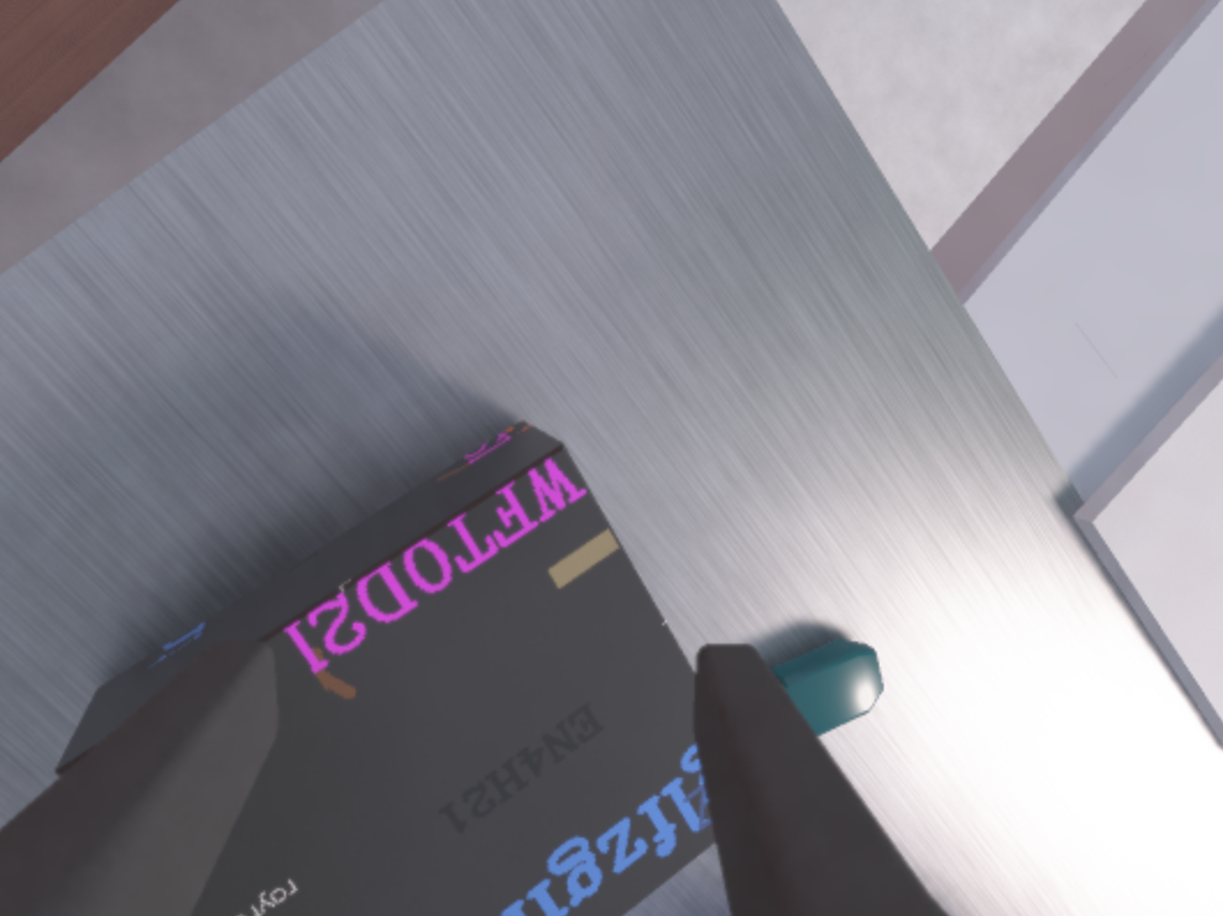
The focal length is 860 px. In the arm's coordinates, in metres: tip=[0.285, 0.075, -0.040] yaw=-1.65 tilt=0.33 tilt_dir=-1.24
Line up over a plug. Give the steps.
Plug: at (834, 684)
Going straight down, the gripper lands at: (431, 575)
Error right in the picture ≈ 0.098 m
Error up in the picture ≈ -0.042 m
Picture right, in the arm's axes = (cos(yaw), sin(yaw)) = (cos(-1.65), sin(-1.65)) = (-0.079, -0.997)
Picture up, in the arm's axes = (-sin(yaw), cos(yaw)) = (0.997, -0.079)
Move = error right × picture right + error up × picture up = 0.098 × (-0.079, -0.997) + (-0.042) × (0.997, -0.079) = (-0.050, -0.094) m
New position = tip + move = (0.285, 0.075) + (-0.050, -0.094) = (0.235, -0.019) m
Distance to move = √((-0.050)² + (-0.094)²) = 0.106 m
Lined up already (within 0.02 m)? 0.106 ≥ 0.02, so no
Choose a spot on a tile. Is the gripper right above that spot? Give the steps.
Tile: at (1221, 534)
Going straight down, the gripper lands at: (431, 575)
Error right in the picture ≈ 0.223 m
Error up in the picture ≈ -0.017 m (as if seen from straight overhead; perspective puts the point's pixel above the landing spot)
Picture right, in the arm's axes = (cos(yaw), sin(yaw)) = (cos(-1.65), sin(-1.65)) = (-0.079, -0.997)
Picture up, in the arm's axes = (-sin(yaw), cos(yaw)) = (0.997, -0.079)
Move = error right × picture right + error up × picture up = 0.223 × (-0.079, -0.997) + (-0.017) × (0.997, -0.079) = (-0.035, -0.221) m
New position = tip + move = (0.285, 0.075) + (-0.035, -0.221) = (0.250, -0.146) m
Distance to move = √((-0.035)² + (-0.221)²) = 0.224 m
Lined up (within 0.02 m)? 0.224 ≥ 0.02, so no
